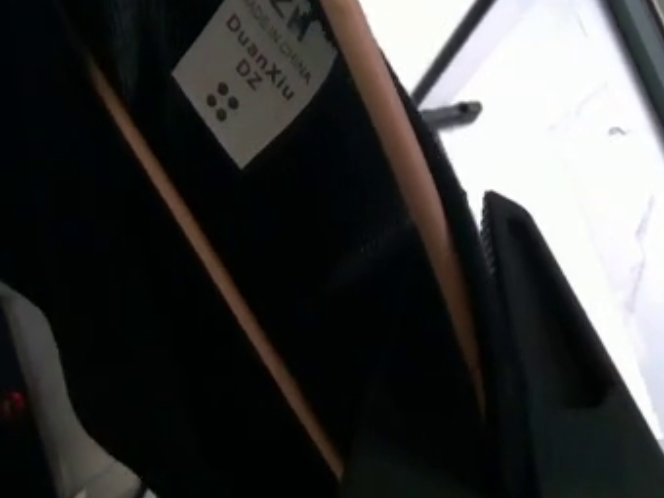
How far is the point at (541, 137) located from the point at (409, 63)?
Options: 1.3 meters | 0.5 meters | 0.8 meters | 0.3 meters
Answer: 0.3 meters
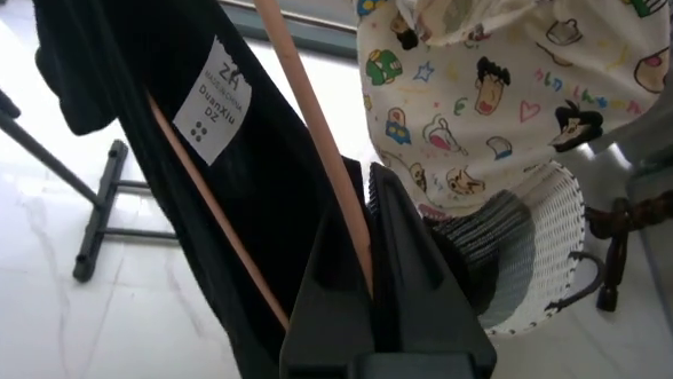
How far is the point at (608, 47) located from the point at (103, 190)?
Options: 2.3 meters | 1.1 meters
Answer: 1.1 meters
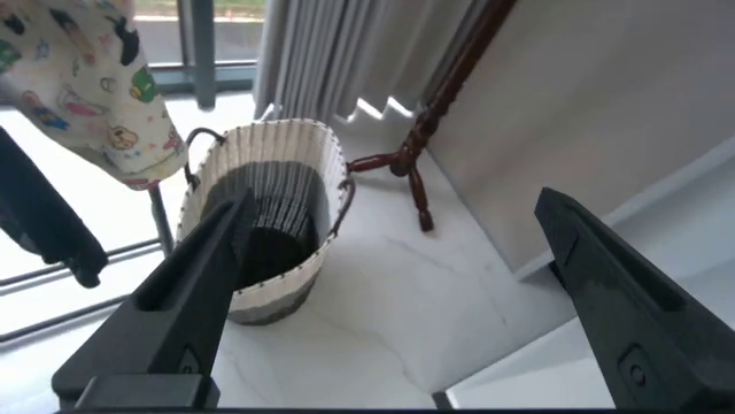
How far is the point at (448, 376) located from the point at (105, 107)?
Options: 1.1 meters | 2.2 meters | 0.6 meters | 4.2 meters
Answer: 1.1 meters
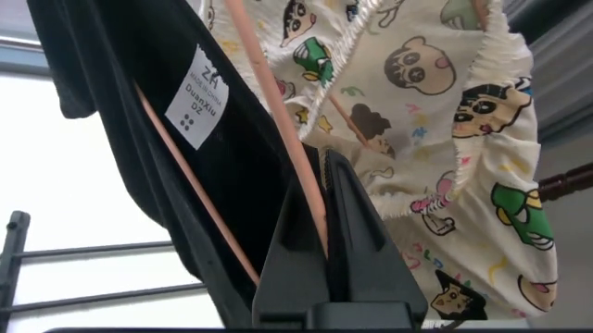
How far is the point at (122, 231) located from the point at (63, 153)?
Options: 2.2 meters | 0.3 meters | 1.2 meters | 0.6 meters
Answer: 0.3 meters
